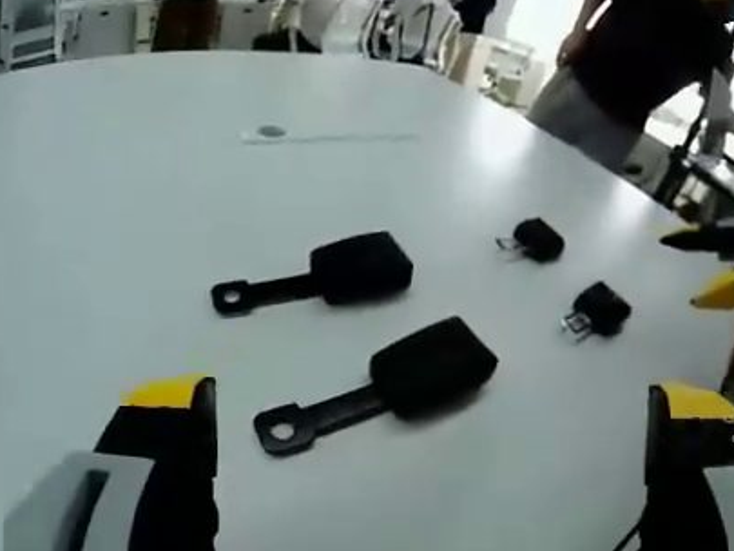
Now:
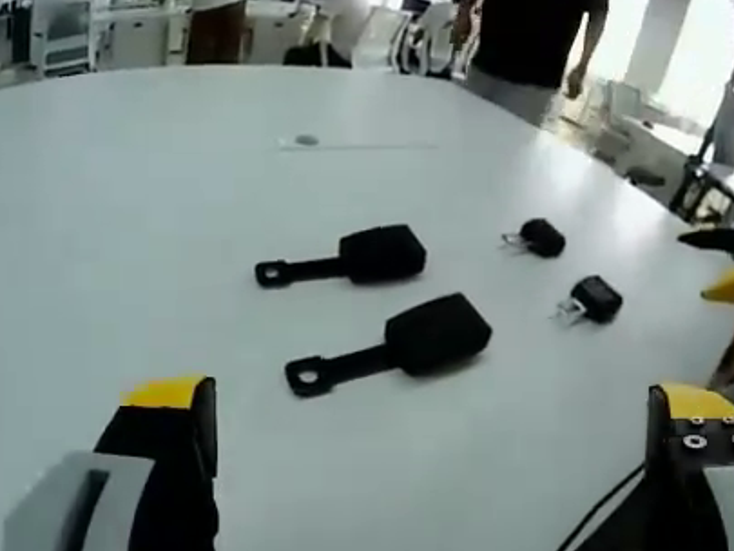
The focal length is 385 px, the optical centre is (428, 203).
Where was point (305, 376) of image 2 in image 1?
[279, 430]
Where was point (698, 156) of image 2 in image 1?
[684, 147]
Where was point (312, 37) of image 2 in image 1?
[281, 23]
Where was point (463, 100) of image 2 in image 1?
[440, 88]
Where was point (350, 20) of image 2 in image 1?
[320, 6]
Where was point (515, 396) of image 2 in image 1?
[524, 432]
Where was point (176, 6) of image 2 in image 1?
out of view
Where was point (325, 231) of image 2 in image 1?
[298, 238]
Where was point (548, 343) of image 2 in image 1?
[554, 365]
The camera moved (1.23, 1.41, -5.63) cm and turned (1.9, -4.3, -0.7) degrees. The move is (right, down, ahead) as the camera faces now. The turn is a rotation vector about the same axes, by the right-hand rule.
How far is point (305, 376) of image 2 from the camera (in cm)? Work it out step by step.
Same point in image 1: (279, 430)
Lens distortion: too large to triangulate
Estimated depth ≈ 24.0 cm
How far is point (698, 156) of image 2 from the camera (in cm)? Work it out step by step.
Same point in image 1: (684, 147)
Lens distortion: too large to triangulate
Estimated depth ≈ 98.1 cm
